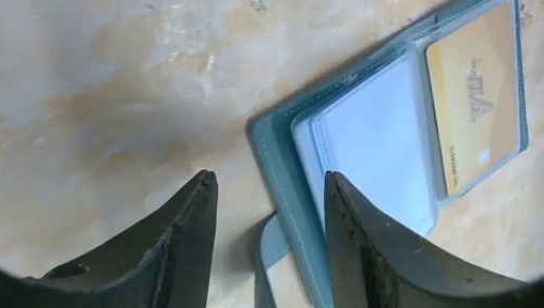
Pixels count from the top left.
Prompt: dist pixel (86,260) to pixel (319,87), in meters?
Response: around 0.115 meters

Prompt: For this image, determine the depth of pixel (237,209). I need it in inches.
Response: around 6.9 inches

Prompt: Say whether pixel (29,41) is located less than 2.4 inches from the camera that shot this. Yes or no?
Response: no

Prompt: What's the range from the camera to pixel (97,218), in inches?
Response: around 5.7 inches

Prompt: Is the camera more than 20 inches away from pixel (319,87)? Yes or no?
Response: no

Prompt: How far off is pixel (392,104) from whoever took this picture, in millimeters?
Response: around 190 millimeters

